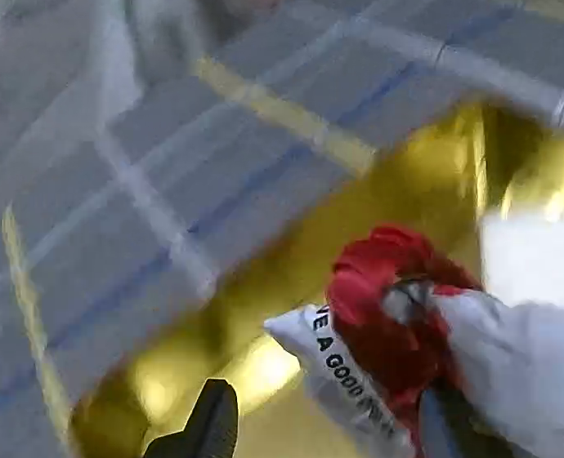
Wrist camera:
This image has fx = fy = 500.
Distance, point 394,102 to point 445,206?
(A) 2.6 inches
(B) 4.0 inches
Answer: B
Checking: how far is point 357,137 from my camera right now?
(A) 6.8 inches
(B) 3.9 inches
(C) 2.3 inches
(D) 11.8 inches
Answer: D
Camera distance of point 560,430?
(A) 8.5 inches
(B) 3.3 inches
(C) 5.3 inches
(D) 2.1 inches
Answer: B
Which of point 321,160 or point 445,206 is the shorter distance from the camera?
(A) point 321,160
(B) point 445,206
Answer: B
